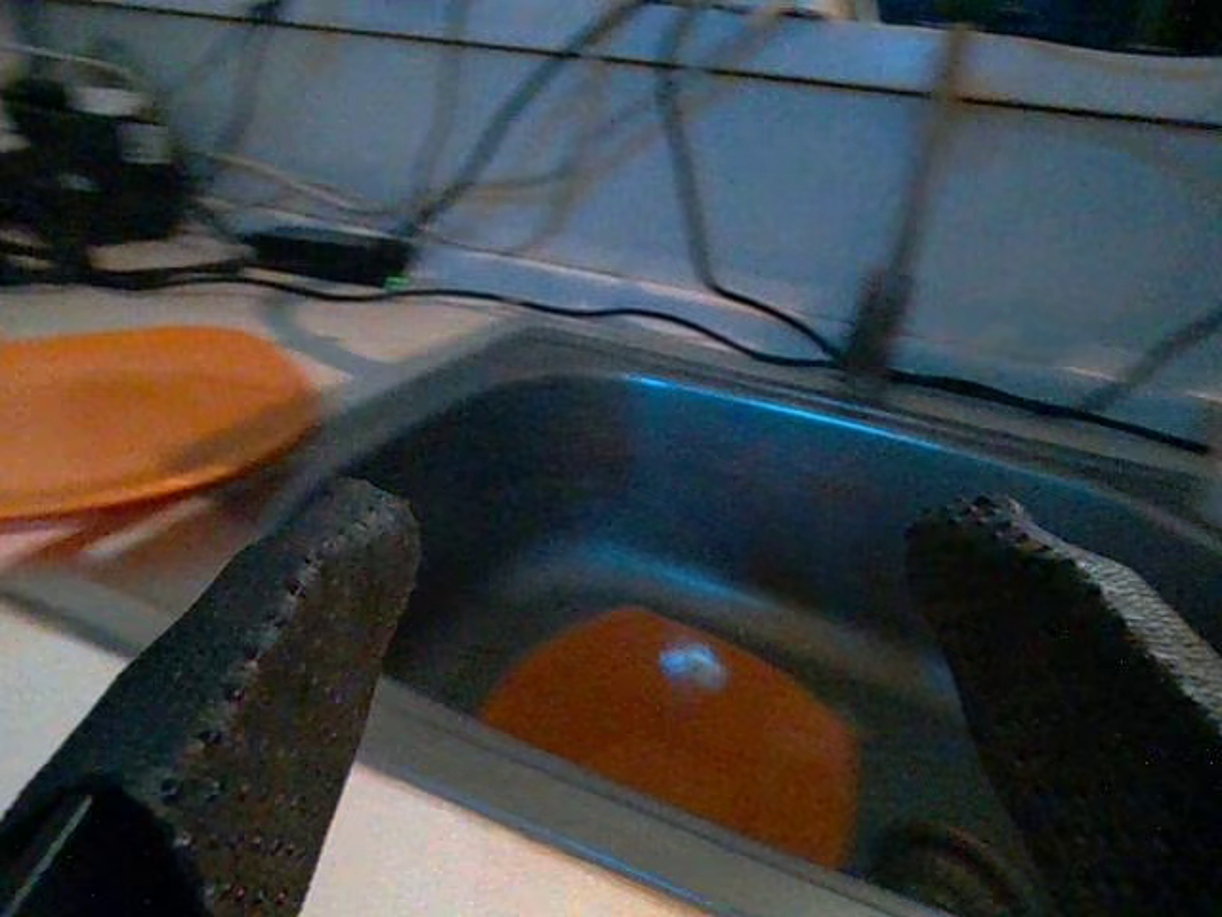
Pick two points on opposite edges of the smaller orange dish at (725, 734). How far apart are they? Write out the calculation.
Actual size ≈ 19.0 cm
Edge pixels: (531, 653), (855, 788)
Size in pixels = √((855 - 531)² + (788 - 653)²) = 351 px
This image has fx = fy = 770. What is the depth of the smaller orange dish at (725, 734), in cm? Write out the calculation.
Depth = focal length × actual size / size in pixels = 770 × 19.0 / 351 = 41.7 cm
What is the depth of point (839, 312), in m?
0.58
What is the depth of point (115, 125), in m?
0.69
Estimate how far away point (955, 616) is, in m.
0.09
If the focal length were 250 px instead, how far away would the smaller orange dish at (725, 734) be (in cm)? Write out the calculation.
Depth = focal length × actual size / size in pixels = 250 × 19.0 / 351 = 13.5 cm
